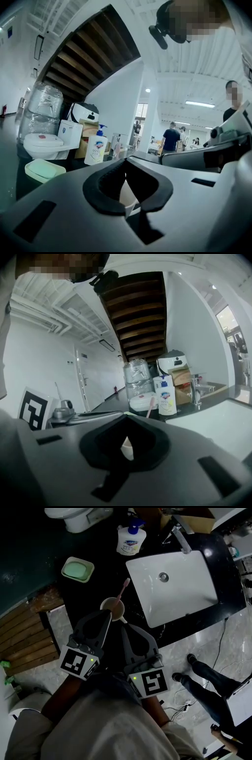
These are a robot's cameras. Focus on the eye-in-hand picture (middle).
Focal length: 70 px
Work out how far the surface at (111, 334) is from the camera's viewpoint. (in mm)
Depth: 2492 mm.

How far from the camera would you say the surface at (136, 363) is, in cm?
140.7 cm, roughly.

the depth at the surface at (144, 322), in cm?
It's roughly 140.7 cm from the lens.

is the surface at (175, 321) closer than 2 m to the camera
yes

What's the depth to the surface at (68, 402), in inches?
5.7 in, roughly.

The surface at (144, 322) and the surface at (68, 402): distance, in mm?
~1944 mm

